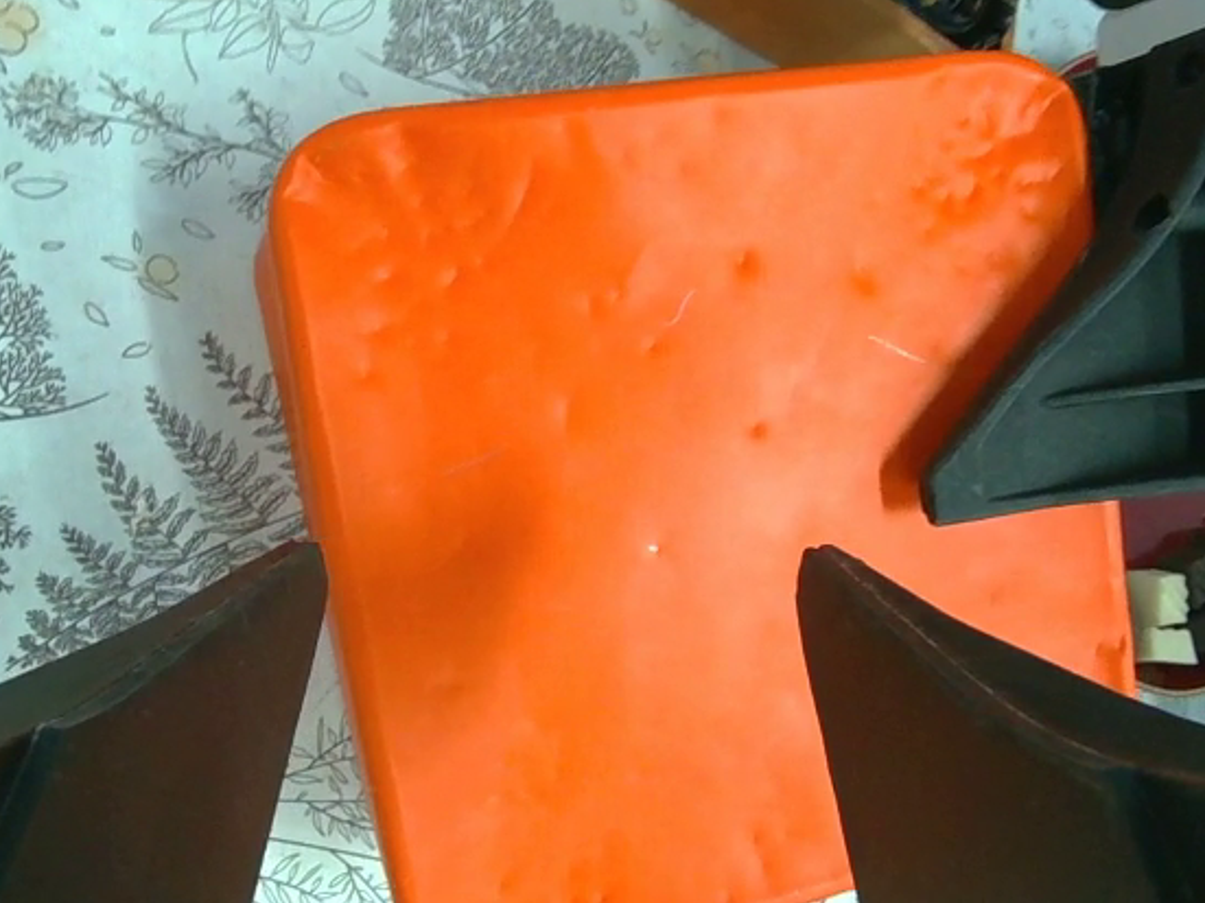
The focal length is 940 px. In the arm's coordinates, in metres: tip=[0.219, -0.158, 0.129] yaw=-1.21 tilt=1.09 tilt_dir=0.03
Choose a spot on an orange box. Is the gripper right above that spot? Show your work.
Orange box: at (650, 305)
Going straight down, the gripper lands at: (458, 562)
Offset right in the picture ~ 0.032 m
Offset up in the picture ~ 0.052 m
Picture right, in the arm's axes = (cos(yaw), sin(yaw)) = (cos(-1.21), sin(-1.21)) = (0.353, -0.936)
Picture up, in the arm's axes = (-sin(yaw), cos(yaw)) = (0.936, 0.353)
Move = offset right * picture right + offset up * picture up = 0.032 * (0.353, -0.936) + 0.052 * (0.936, 0.353) = (0.060, -0.012) m
Target = tip + move = (0.219, -0.158) + (0.060, -0.012) = (0.279, -0.170) m
Length of the move = sqrt(0.060**2 + (-0.012)**2) = 0.061 m
Lined up (within 0.02 m)? 0.061 >= 0.02, so no
